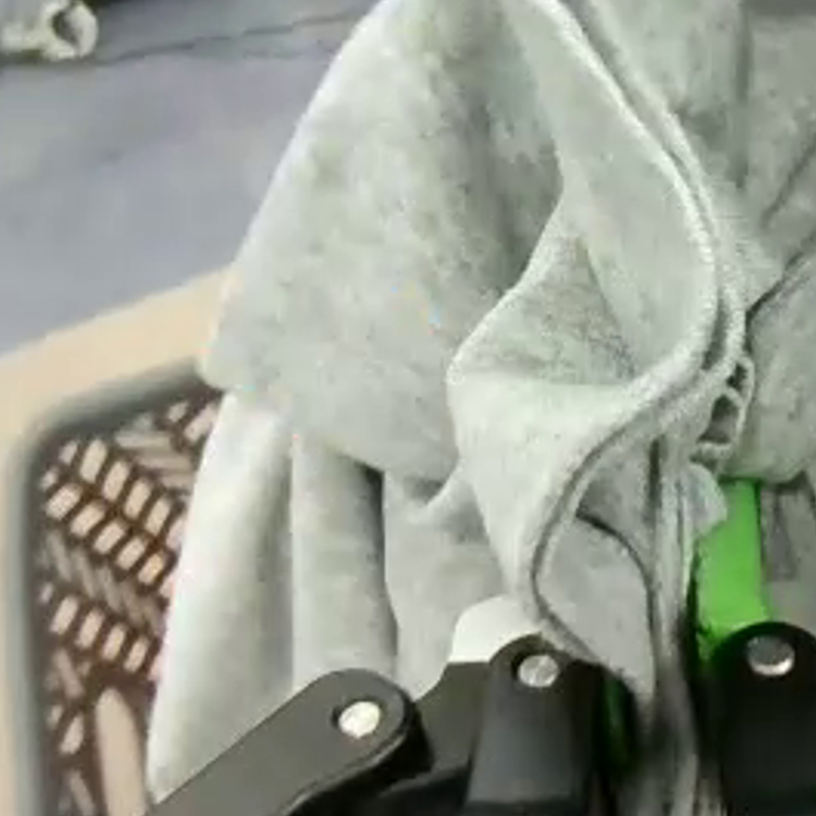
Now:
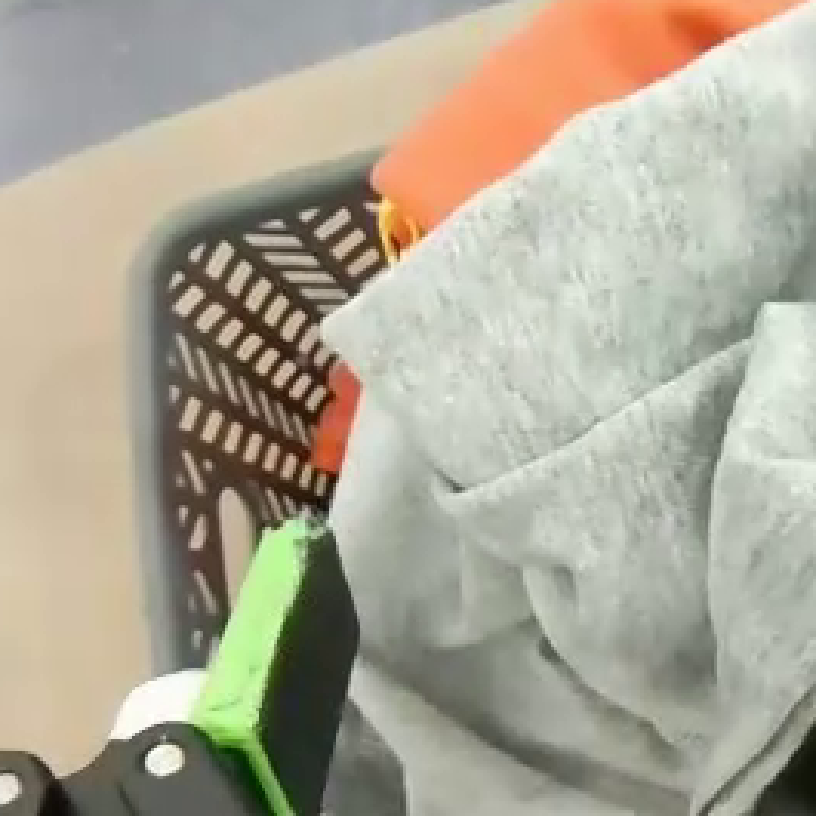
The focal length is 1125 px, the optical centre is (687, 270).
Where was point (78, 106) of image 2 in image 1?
[17, 336]
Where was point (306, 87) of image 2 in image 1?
[206, 297]
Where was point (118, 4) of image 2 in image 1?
[56, 234]
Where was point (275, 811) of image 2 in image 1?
on the gripper
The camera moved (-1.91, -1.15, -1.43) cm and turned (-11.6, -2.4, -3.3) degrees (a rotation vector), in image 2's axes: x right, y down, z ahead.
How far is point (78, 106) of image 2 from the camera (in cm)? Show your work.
In image 1: (17, 336)
Lens distortion: too large to triangulate
Depth by eye ≈ 155.9 cm
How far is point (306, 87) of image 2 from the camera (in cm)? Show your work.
In image 1: (206, 297)
Lens distortion: too large to triangulate
Depth by eye ≈ 46.1 cm
